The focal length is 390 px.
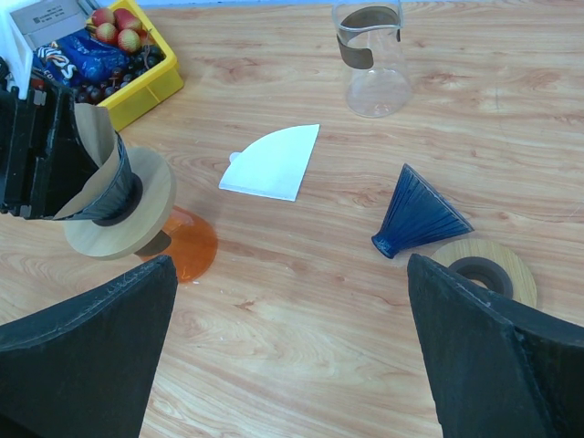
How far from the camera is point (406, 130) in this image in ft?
1.599

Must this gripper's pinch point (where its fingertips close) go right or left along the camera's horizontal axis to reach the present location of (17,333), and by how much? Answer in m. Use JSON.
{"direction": "left", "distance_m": 0.048}

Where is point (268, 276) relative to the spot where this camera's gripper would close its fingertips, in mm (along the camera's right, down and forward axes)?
(-21, 49, 304)

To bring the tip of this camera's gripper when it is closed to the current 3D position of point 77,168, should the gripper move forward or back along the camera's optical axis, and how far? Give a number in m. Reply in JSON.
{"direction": "forward", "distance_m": 0.145}

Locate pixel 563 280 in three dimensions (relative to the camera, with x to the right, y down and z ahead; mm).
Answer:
(257, 58, 367)

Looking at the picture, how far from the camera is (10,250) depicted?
0.587 meters

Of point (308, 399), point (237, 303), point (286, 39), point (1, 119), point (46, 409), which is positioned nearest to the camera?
point (46, 409)

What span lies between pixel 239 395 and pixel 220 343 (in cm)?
5.9

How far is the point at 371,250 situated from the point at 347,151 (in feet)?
0.456

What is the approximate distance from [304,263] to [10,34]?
326mm

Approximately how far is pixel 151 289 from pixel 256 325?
0.321m

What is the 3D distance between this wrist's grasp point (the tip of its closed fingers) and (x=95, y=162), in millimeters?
218

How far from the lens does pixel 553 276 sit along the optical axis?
0.371 meters

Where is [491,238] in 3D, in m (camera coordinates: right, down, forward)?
(0.206, 0.020, 0.402)

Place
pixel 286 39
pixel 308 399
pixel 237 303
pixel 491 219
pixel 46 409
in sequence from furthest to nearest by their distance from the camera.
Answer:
pixel 286 39 → pixel 237 303 → pixel 491 219 → pixel 308 399 → pixel 46 409

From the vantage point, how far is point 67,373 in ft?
0.260

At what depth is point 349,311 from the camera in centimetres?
41.0

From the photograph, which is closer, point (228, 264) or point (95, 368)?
point (95, 368)

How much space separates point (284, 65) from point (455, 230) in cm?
37.5

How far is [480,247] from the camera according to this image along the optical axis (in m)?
0.378

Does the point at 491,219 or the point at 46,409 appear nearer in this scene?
the point at 46,409

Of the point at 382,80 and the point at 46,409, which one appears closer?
the point at 46,409

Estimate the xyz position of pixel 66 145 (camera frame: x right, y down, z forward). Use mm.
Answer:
(-163, -53, 281)

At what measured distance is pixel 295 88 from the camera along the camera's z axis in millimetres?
570

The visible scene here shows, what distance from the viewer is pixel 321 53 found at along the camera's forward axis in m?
0.588

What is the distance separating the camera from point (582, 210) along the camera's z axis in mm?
389

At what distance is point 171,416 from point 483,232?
38.2cm
